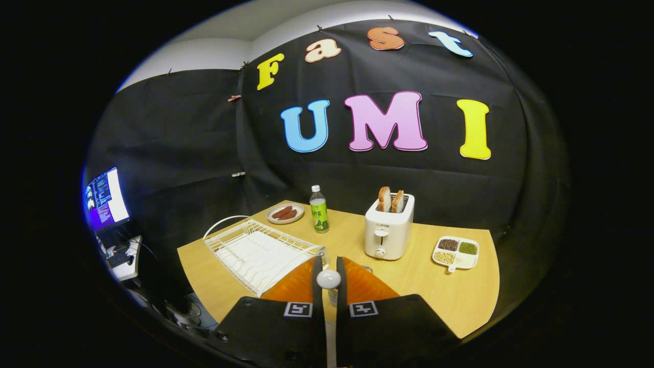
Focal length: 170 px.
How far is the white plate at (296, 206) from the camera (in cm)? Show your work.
Real span ≈ 19.3 cm
Edge pixels: (267, 218), (304, 209)
Apparent span = √((304 - 267)² + (218 - 209)²) = 38 px
Distance = focal length × real span / apparent span = 170 × 19.3 / 38 = 86.3 cm
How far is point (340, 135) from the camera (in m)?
0.737
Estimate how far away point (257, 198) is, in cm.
113.4
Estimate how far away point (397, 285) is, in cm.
32.5
